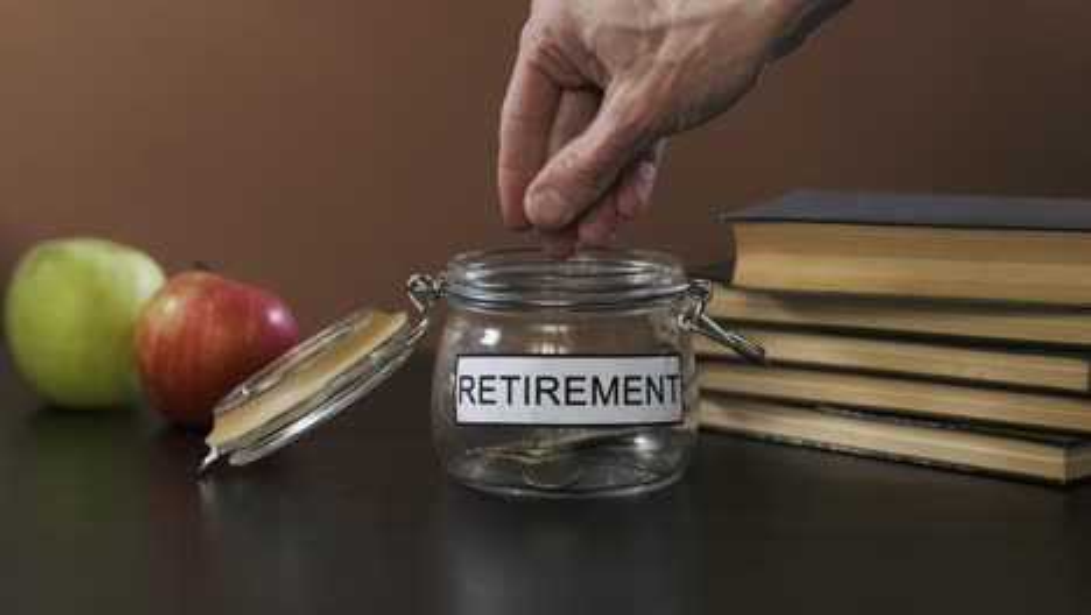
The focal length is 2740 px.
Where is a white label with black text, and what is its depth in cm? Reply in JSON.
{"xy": [569, 390], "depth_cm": 100.2}
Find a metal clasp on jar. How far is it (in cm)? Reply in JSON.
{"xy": [712, 327], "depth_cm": 106.4}
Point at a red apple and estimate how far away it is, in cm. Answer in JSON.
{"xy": [206, 341], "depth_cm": 114.6}
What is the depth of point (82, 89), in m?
1.39
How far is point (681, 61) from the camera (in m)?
1.07
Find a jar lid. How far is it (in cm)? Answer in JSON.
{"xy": [308, 385], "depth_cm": 107.2}
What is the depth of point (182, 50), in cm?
138.8
